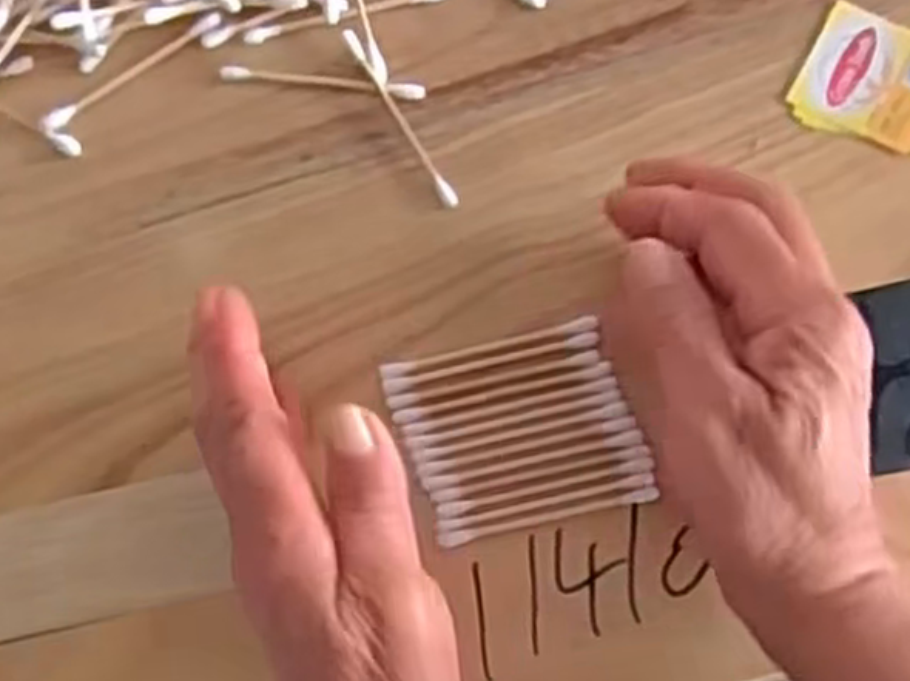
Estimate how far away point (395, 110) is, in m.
0.391
